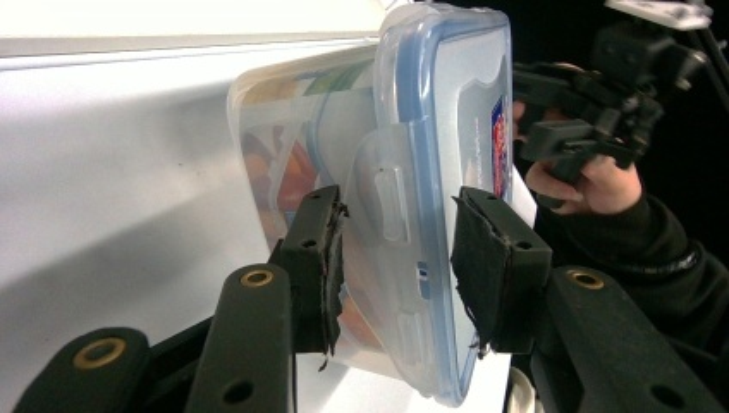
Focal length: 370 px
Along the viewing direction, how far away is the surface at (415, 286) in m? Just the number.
0.10
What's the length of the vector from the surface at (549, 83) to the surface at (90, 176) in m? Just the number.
0.28
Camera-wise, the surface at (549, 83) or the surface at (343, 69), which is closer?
surface at (343, 69)
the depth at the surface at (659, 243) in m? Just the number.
0.34
